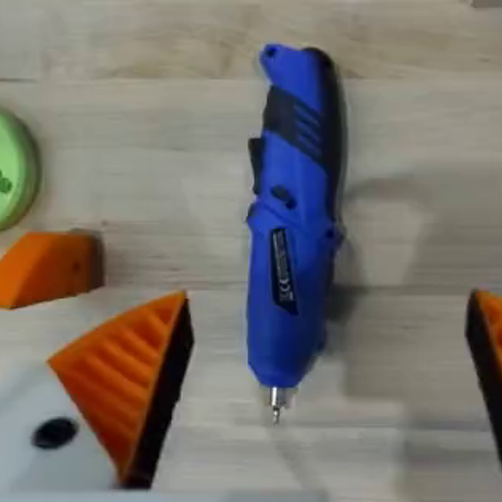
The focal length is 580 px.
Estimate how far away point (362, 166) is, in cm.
37.1
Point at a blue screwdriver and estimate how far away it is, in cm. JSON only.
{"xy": [299, 153], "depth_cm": 33.5}
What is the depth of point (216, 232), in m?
0.380
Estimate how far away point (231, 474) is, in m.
0.392
